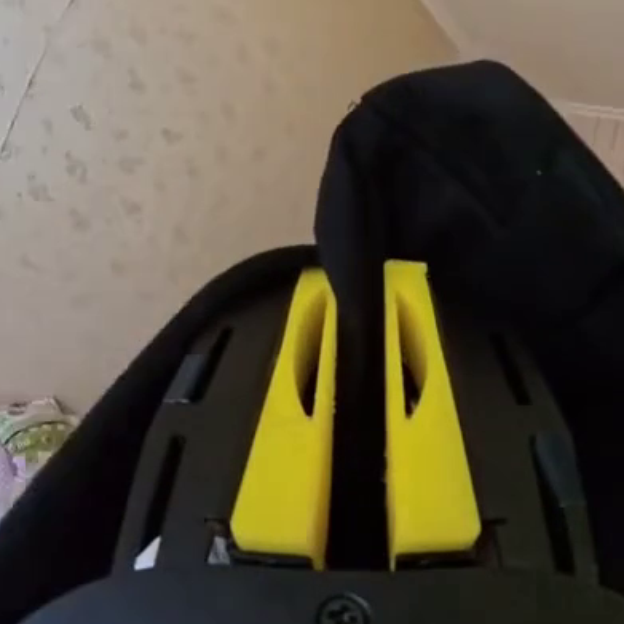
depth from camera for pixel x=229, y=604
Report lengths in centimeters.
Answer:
5
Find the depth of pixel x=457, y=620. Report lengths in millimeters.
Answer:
50
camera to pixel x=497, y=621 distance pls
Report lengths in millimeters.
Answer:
49
